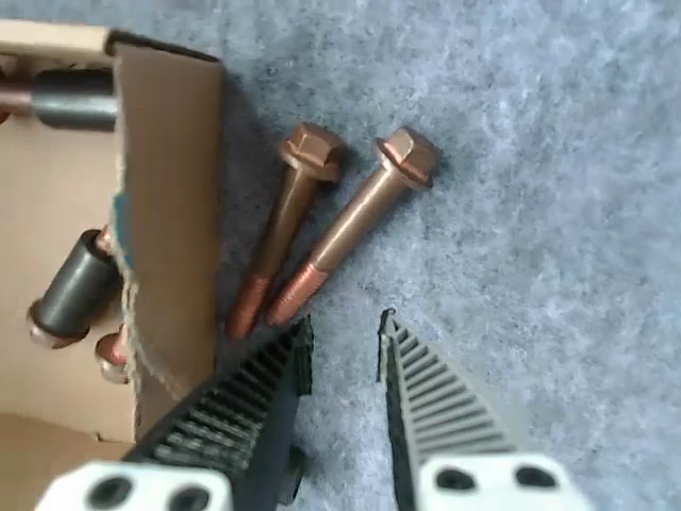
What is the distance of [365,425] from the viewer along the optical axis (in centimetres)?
16.7

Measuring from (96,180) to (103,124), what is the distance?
0.098ft

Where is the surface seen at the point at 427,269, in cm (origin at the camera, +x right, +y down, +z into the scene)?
(2.7, 0.4, 14.6)

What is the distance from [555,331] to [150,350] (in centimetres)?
11.4

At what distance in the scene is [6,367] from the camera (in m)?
0.20

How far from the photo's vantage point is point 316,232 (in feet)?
0.50

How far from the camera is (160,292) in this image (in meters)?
0.13

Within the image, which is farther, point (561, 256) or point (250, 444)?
point (561, 256)

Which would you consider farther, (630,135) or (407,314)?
(407,314)

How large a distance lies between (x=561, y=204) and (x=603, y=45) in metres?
0.04

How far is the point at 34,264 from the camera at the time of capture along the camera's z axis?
7.26 inches

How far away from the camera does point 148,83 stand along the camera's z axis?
11.2cm

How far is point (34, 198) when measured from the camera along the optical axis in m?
0.18

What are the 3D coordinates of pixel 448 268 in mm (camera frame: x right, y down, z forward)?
(33, 4, 144)

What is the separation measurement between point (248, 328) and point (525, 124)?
10.5cm

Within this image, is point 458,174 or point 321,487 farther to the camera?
point 321,487

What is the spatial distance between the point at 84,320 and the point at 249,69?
0.10 m

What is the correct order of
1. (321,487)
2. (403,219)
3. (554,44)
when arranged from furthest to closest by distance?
(321,487) → (403,219) → (554,44)

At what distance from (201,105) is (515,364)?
120 mm

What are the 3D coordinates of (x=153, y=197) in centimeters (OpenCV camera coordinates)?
(-4.6, -1.5, 11.9)

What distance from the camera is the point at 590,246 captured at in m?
0.13

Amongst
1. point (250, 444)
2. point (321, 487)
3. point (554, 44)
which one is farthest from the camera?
point (321, 487)

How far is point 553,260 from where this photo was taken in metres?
0.14
